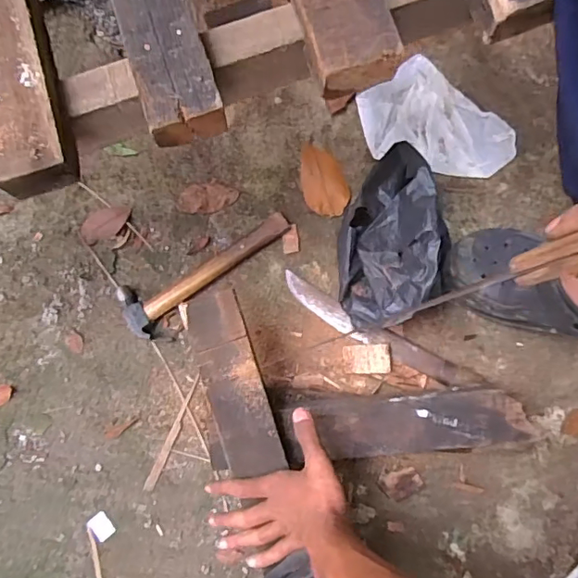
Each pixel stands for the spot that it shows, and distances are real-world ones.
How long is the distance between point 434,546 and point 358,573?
1.061ft

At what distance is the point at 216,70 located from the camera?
44.3 centimetres

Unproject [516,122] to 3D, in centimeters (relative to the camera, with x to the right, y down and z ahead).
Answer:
(32.4, -23.7, 75.4)

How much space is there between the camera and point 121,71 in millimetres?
441

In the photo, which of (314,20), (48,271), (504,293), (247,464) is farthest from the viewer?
(48,271)

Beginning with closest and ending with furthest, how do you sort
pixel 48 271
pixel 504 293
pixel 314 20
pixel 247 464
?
pixel 314 20 < pixel 247 464 < pixel 504 293 < pixel 48 271

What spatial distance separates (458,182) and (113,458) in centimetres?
58.4

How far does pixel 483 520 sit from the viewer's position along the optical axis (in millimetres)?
645

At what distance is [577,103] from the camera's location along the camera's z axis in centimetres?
43.6

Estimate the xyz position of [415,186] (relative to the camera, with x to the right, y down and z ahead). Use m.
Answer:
(0.147, -0.119, 0.616)

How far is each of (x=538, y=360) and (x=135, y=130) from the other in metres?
0.560

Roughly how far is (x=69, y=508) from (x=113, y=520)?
57 millimetres

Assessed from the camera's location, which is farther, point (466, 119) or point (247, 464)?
point (466, 119)

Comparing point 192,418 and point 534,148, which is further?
point 534,148

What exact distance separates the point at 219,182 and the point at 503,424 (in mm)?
472

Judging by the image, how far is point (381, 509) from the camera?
651 mm

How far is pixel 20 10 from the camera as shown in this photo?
0.424m

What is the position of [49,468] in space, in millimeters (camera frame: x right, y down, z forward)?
(-302, 226, 667)

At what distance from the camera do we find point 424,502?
2.134ft

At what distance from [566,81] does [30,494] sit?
733 mm

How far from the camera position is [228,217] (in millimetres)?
730

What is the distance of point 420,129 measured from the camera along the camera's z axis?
74.6 centimetres

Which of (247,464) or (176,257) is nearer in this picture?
(247,464)
